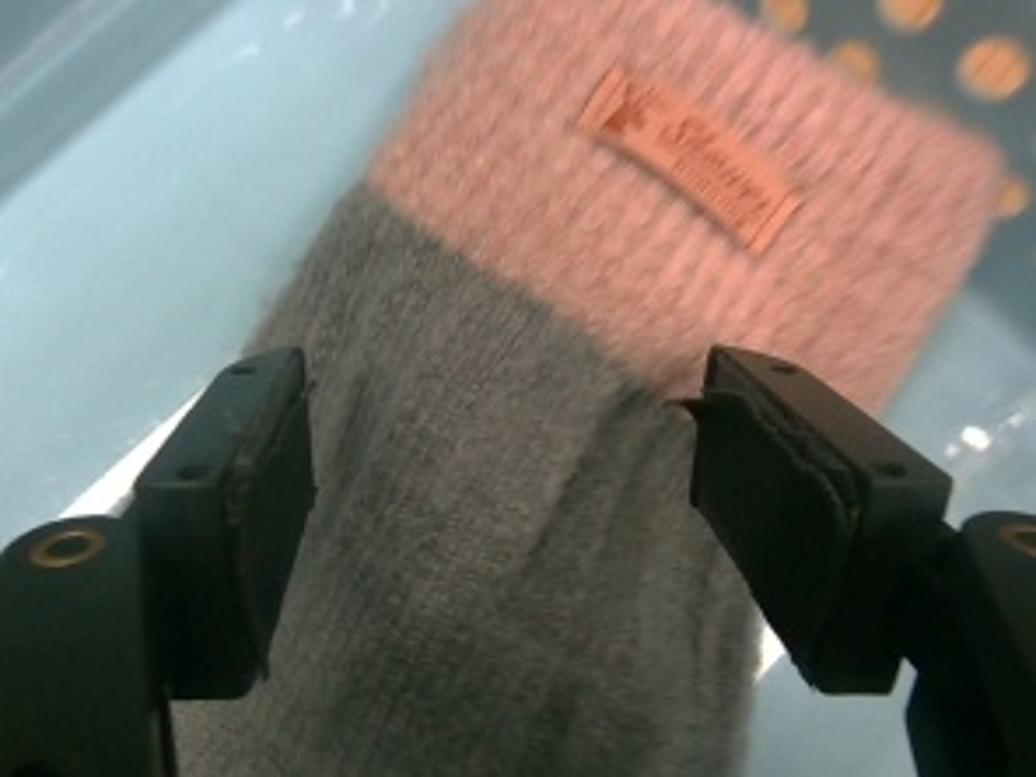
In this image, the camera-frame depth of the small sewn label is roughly 130 mm.
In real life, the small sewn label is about 39 mm long.
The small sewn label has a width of 13 mm.
